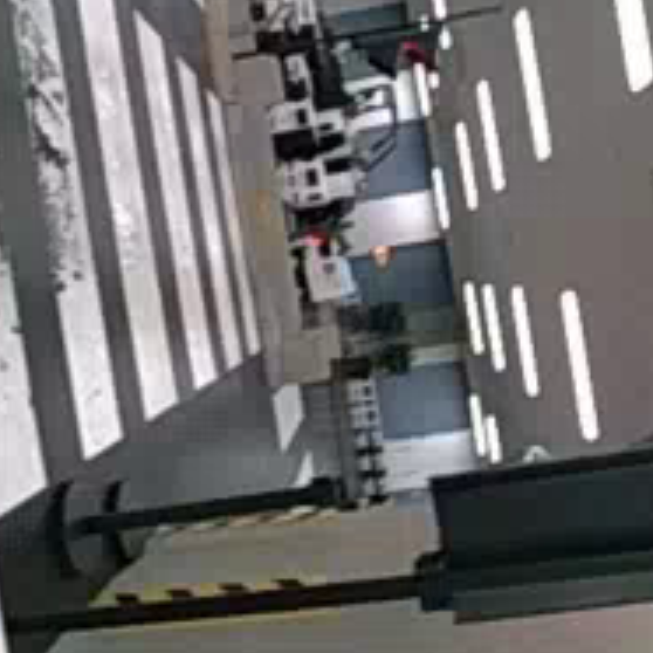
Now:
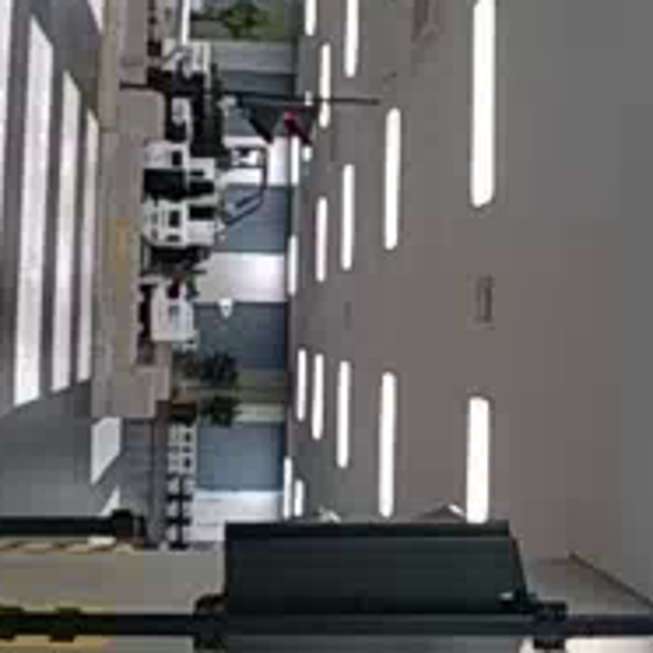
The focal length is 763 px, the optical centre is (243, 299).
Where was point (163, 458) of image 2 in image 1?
[346, 415]
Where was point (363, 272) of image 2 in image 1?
[518, 190]
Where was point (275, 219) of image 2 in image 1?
[413, 155]
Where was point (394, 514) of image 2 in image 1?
[602, 437]
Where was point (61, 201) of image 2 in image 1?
[199, 185]
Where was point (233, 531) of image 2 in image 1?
[439, 485]
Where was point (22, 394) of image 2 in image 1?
[201, 378]
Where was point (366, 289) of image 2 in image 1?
[526, 208]
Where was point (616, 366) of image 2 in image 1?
out of view
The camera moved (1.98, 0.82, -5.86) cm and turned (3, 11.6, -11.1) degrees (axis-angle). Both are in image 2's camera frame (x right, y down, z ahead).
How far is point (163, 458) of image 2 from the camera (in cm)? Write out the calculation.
Same point in image 1: (346, 415)
Lens distortion: small
Without the rotation = (346, 415) rotated by (-3, -11.6, 11.1) degrees = (164, 458)
Shift in x = 164 - 163 = 1 px, too small to triangulate
Depth by eye ≈ 1065.1 cm
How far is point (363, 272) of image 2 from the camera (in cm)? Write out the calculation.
Same point in image 1: (518, 190)
Lens distortion: small
Without the rotation = (518, 190) rotated by (-3, -11.6, 11.1) degrees = (364, 272)
Shift in x = 364 - 363 = 1 px, too small to triangulate
Depth by eye ≈ 789.8 cm
